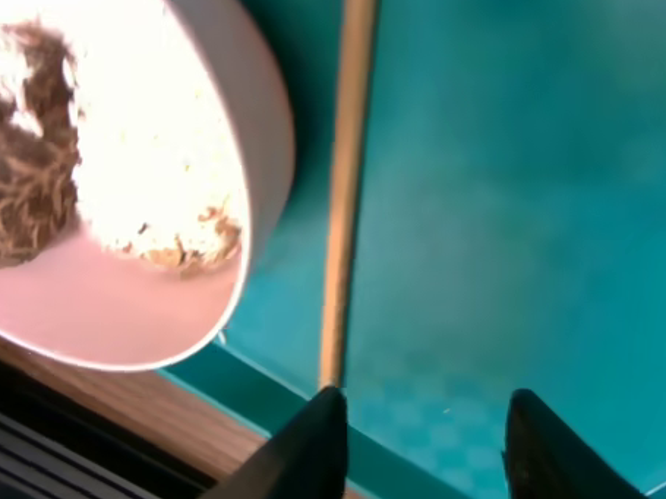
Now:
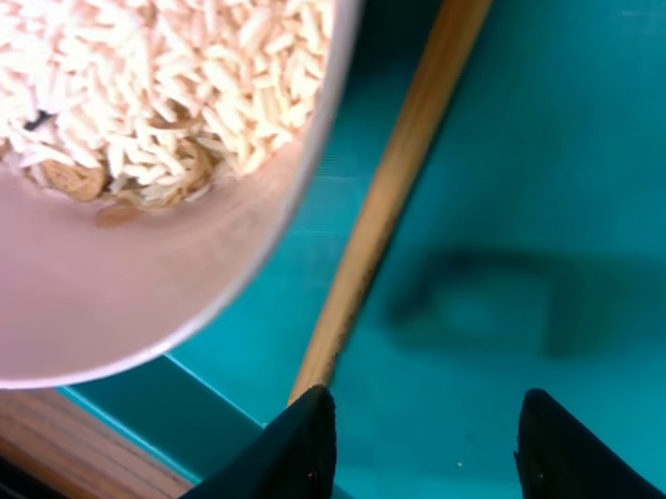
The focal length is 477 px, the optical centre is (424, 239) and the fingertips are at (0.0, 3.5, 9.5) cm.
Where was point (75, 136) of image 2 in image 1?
[162, 234]
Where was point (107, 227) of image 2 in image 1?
[187, 280]
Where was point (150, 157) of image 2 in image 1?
[202, 237]
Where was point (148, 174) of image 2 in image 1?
[203, 247]
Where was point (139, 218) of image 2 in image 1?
[204, 272]
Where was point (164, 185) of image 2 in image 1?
[212, 251]
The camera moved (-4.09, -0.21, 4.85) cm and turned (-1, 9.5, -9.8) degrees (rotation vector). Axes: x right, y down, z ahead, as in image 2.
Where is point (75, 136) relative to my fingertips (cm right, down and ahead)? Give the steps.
Match in image 1: (162, 234)
Lens distortion: small
With the camera's turn undone = (162, 234) rotated by (1, -9.5, 9.8) degrees = (54, 168)
Parallax in y = 168 - 136 = 32 px
Pixels from centre = 168 - 239 = -71 px
Depth = (focal length * move down - pixels from centre * move ahead) / parallax = (477 * (-0.21) - (-71) * 4.85) / 32 = (-100.17 - (-344.35)) / 32 = 244.18 / 32 = 7.6 cm
Right of the camera = (x - centre x) * depth / focal length = (75 - 424) * 7.6 / 477 = -5.6 cm
Down from the camera = (y - centre y) * depth / focal length = (136 - 239) * 7.6 / 477 = -1.6 cm
From the fingertips = (right, down, depth) - fingertips = (-5.6, -1.6, 7.6) - (0.0, 3.5, 9.5) = (-5.6, -5.1, -1.9) cm
Between the fingers? no
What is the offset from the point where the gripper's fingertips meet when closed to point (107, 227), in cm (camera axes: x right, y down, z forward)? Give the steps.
Match in image 1: (187, 280)
Lens distortion: small
With the camera's turn undone = (187, 280) rotated by (1, -9.5, 9.8) degrees = (76, 223)
Parallax in x = 76 - 107 = -31 px
Pixels from centre = 76 - 424 = -348 px
Depth = (focal length * move right - pixels from centre * move ahead) / parallax = (477 * (-4.09) - (-348) * 4.85) / (-31) = (-1950.93 - (-1687.8)) / (-31) = -263.13 / (-31) = 8.5 cm
Right of the camera = (x - centre x) * depth / focal length = (107 - 424) * 8.5 / 477 = -5.6 cm
Down from the camera = (y - centre y) * depth / focal length = (227 - 239) * 8.5 / 477 = -0.2 cm
From the fingertips = (right, down, depth) - fingertips = (-5.6, -0.2, 8.5) - (0.0, 3.5, 9.5) = (-5.6, -3.7, -1.0) cm
Between the fingers? no
